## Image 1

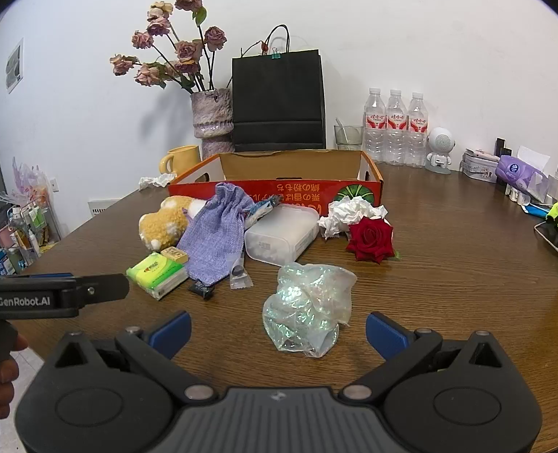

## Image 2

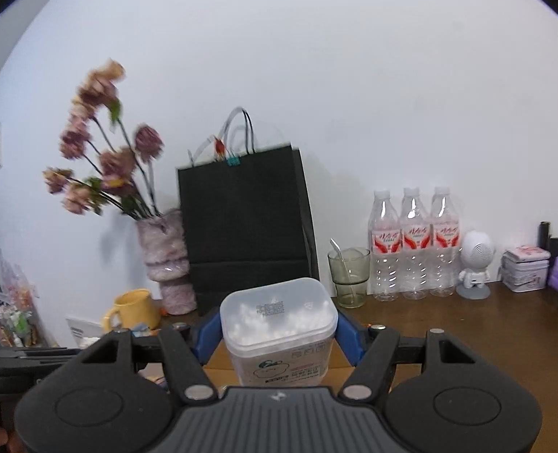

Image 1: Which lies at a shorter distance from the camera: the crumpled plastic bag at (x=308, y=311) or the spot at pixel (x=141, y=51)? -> crumpled plastic bag at (x=308, y=311)
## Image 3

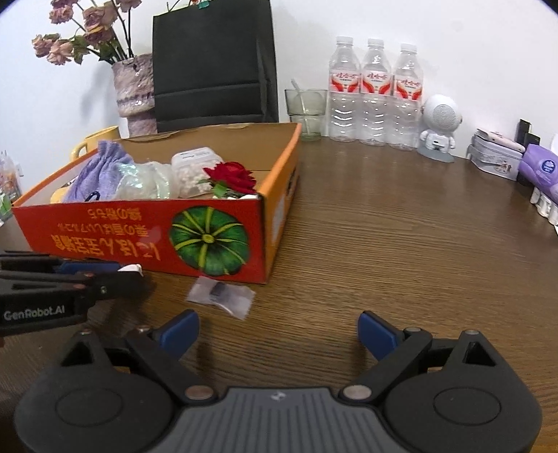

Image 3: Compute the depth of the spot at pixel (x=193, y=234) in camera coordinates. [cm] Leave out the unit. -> 17.5
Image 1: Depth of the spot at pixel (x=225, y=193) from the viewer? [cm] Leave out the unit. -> 32.4
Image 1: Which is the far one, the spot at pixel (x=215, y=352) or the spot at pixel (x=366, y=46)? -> spot at pixel (x=366, y=46)
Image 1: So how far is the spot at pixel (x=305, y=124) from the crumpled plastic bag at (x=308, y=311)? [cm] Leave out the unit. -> 60.3
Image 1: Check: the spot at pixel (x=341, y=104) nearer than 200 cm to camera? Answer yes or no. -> yes
